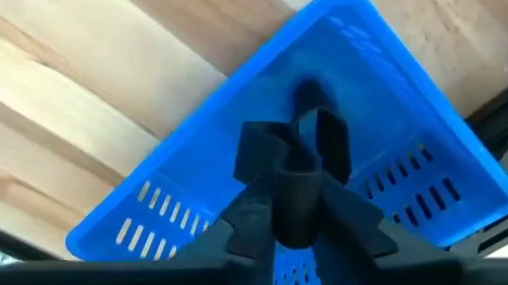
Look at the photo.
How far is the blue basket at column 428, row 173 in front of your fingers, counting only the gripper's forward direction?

Approximately 51mm.

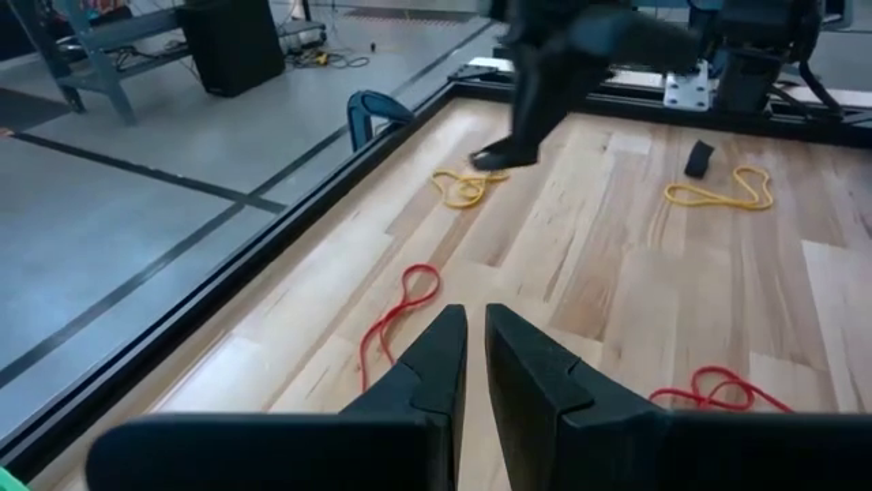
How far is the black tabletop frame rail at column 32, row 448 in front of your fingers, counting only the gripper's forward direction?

Approximately 96mm.

